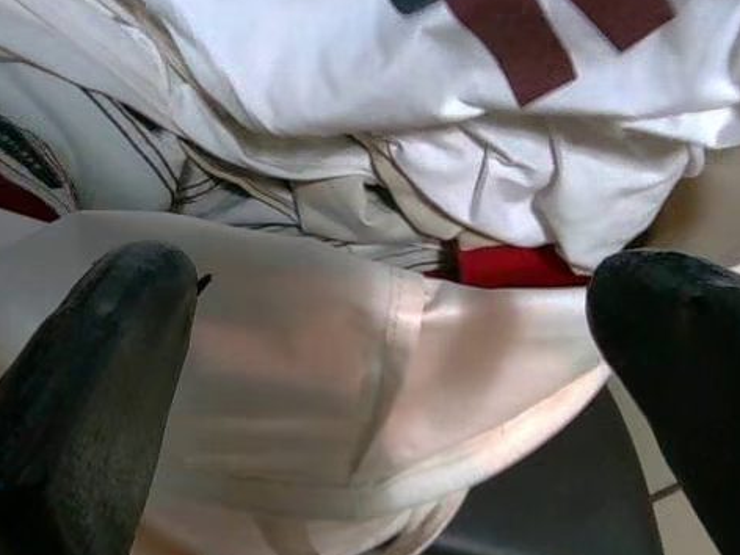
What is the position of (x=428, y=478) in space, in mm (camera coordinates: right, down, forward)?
(23, 78, 254)

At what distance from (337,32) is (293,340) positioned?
0.323ft

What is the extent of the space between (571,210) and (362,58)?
0.300ft

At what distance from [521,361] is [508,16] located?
102mm

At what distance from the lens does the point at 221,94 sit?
23.0 cm

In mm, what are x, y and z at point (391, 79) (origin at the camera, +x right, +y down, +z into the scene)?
(7, -64, 201)

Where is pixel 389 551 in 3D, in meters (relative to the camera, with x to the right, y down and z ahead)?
(0.009, 0.132, 0.319)

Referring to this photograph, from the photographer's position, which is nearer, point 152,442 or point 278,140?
point 152,442

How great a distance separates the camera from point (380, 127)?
217 mm

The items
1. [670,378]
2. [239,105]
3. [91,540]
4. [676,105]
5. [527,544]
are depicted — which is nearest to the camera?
[91,540]

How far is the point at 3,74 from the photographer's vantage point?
8.76 inches

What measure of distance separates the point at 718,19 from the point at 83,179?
0.216 meters

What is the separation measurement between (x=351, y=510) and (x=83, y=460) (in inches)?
8.58

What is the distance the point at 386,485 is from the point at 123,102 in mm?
181

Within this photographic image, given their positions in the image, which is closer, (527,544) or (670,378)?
(670,378)

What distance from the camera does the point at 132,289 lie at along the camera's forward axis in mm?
79

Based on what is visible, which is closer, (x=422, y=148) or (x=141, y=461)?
(x=141, y=461)

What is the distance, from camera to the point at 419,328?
187 millimetres

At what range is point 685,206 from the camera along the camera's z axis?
0.703 ft

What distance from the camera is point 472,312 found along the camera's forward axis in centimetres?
18.2

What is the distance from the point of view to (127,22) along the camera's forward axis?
0.236 m

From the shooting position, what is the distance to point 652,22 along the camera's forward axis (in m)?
0.164

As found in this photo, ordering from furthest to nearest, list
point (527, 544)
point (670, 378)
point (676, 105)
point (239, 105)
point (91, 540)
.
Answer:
point (527, 544) → point (239, 105) → point (676, 105) → point (670, 378) → point (91, 540)
